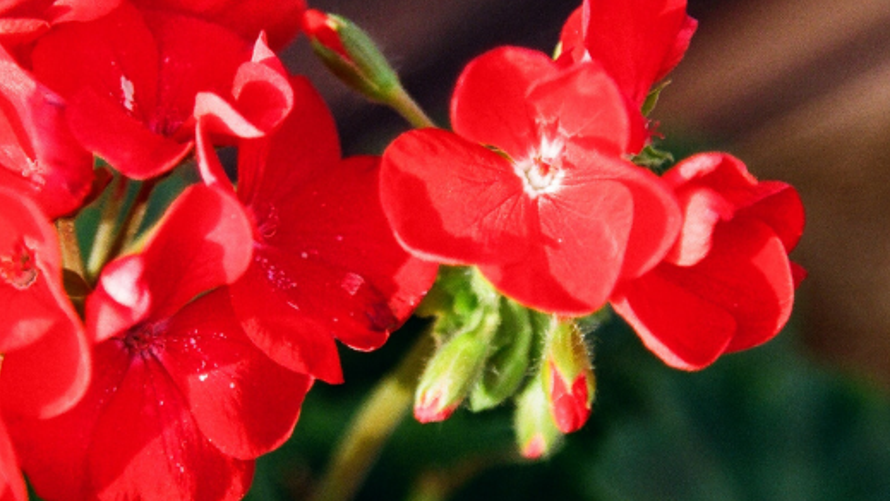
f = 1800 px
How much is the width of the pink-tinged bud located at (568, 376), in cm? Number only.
0.5
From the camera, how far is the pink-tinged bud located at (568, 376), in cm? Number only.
23.3
